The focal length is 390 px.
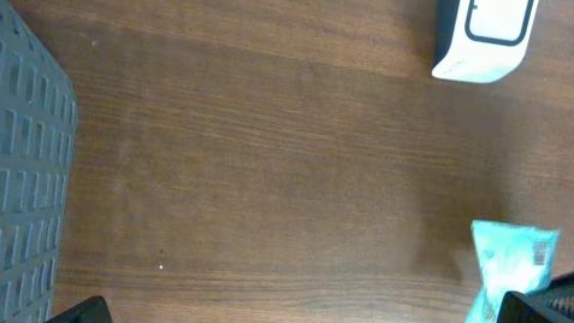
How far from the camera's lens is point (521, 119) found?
0.48 m

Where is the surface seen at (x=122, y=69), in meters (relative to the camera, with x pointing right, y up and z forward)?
(-0.173, 0.097, 0.426)

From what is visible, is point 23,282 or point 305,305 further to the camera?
point 305,305

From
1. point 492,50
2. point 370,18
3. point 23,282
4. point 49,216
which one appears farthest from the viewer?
point 370,18

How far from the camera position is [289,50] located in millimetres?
451

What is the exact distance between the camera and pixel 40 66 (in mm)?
291

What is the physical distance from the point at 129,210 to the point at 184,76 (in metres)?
0.15

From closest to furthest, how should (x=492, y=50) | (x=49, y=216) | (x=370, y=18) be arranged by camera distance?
(x=49, y=216) < (x=492, y=50) < (x=370, y=18)

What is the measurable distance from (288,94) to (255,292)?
22.1 centimetres

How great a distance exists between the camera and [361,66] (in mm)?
460

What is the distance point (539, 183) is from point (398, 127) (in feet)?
0.66

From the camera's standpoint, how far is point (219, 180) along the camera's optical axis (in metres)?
0.43

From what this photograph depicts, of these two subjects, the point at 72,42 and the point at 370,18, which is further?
the point at 370,18

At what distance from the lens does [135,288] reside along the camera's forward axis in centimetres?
40.7

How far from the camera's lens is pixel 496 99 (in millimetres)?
479

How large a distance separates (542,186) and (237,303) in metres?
0.40

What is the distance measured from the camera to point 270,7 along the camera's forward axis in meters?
0.45

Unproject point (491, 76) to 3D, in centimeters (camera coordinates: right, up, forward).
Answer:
(24.4, 10.1, 45.5)

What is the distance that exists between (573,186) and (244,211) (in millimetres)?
422

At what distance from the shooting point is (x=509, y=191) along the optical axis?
471 mm

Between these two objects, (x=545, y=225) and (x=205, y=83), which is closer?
(x=205, y=83)

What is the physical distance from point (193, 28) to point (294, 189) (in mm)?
209

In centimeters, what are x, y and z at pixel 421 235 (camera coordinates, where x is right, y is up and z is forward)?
(16.0, -8.8, 45.1)
